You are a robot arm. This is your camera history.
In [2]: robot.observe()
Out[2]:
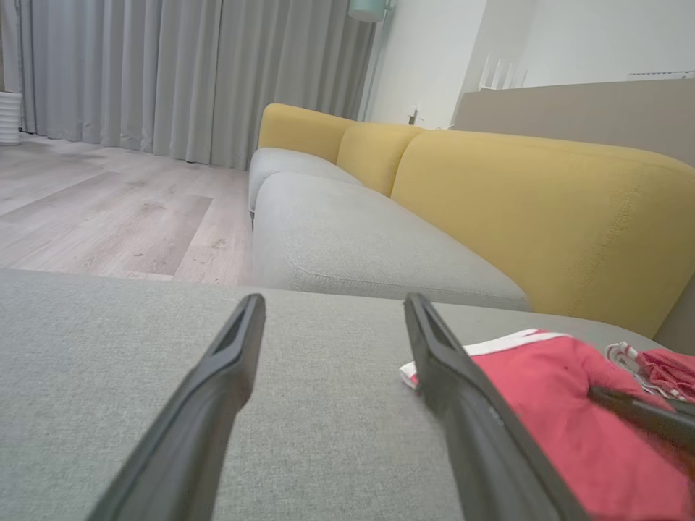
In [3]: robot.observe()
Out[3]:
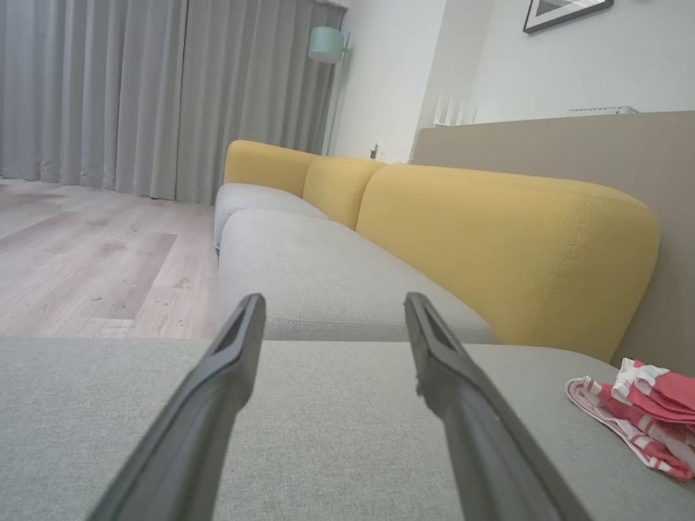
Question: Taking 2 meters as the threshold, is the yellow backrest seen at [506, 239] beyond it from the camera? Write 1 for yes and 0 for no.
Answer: 0

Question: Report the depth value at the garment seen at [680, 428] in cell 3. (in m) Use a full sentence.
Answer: The distance from the camera to the garment seen at [680, 428] in cell 3 is 0.33 meters.

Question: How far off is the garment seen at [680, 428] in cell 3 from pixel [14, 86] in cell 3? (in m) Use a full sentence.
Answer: distance from pixel [14, 86] in cell 3 to the garment seen at [680, 428] in cell 3 is roughly 4.15 meters

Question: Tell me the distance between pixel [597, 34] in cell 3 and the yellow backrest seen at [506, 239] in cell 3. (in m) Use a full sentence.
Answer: Taking depth into account, pixel [597, 34] in cell 3 and the yellow backrest seen at [506, 239] in cell 3 are 1.07 meters apart.

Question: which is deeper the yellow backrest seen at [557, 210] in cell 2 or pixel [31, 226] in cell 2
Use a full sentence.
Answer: Of the yellow backrest seen at [557, 210] in cell 2 and pixel [31, 226] in cell 2, the more distant from the viewpoint is pixel [31, 226] in cell 2.

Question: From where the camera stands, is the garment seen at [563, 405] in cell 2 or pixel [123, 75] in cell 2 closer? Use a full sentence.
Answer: Comparing how far the garment seen at [563, 405] in cell 2 and pixel [123, 75] in cell 2 are from the camera, the nearer is the garment seen at [563, 405] in cell 2.

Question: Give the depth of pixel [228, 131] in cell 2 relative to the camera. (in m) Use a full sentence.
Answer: Looking through the camera, pixel [228, 131] in cell 2 is about 3.36 meters away.

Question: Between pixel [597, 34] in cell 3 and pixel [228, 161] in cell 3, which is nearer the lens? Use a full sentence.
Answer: Measured from the camera, the closer of pixel [228, 161] in cell 3 and pixel [597, 34] in cell 3 is pixel [597, 34] in cell 3.

